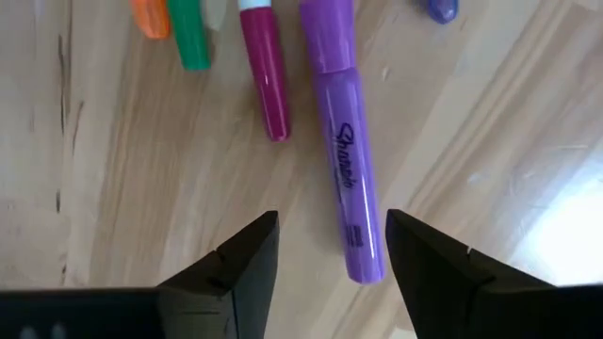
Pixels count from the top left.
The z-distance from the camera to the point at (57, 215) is 0.142 metres.
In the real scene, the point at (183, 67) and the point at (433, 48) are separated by 0.097 metres, point to point.
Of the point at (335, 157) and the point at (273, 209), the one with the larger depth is the point at (273, 209).
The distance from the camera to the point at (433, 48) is 0.119 metres.
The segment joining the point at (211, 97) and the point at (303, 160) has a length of 0.046 metres.
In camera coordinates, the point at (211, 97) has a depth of 0.123 metres.
